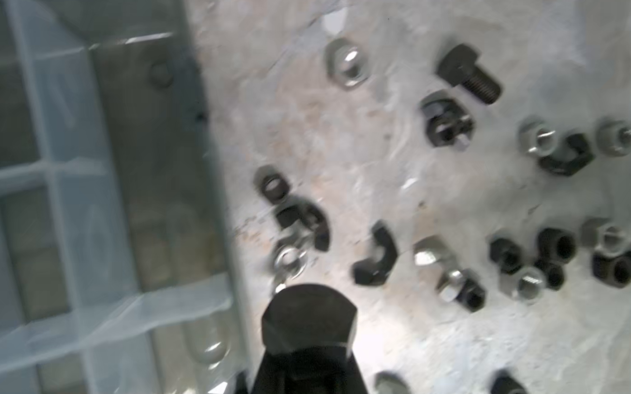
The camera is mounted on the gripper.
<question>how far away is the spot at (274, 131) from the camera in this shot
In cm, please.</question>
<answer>19</answer>
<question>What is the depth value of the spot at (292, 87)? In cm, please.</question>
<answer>19</answer>
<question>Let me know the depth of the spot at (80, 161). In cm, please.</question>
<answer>14</answer>
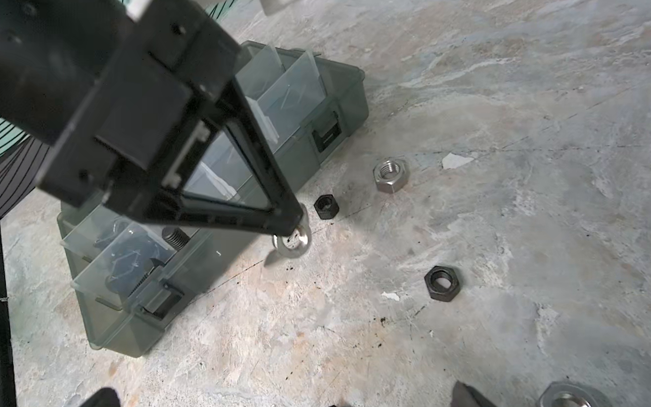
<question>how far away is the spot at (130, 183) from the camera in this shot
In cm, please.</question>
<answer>10</answer>
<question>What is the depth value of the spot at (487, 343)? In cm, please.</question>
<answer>20</answer>
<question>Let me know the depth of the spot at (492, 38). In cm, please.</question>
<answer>34</answer>
